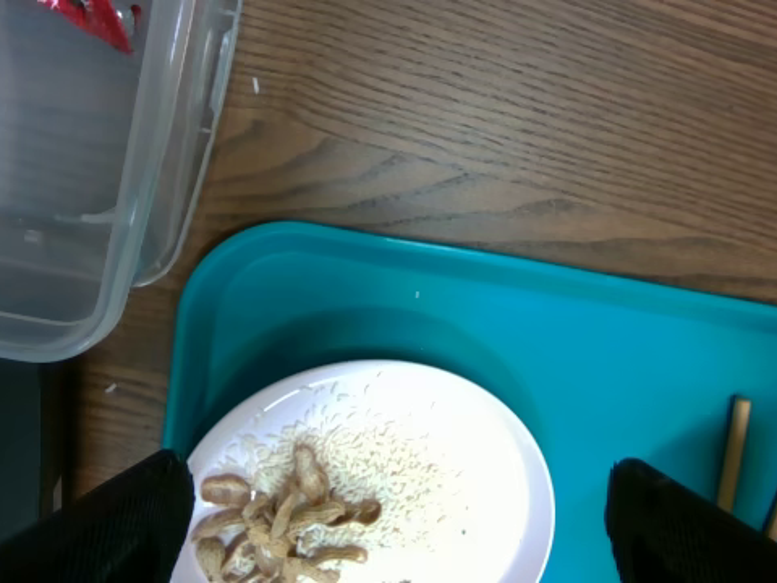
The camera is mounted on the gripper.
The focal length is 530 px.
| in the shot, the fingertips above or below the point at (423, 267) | Below |
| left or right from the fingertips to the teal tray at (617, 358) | Right |
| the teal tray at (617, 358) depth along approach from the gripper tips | 16 centimeters |
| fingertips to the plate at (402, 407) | 15 centimeters |
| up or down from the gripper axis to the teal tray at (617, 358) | Down |
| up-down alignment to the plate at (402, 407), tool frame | Down 9 centimeters |
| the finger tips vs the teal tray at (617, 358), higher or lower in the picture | Lower |
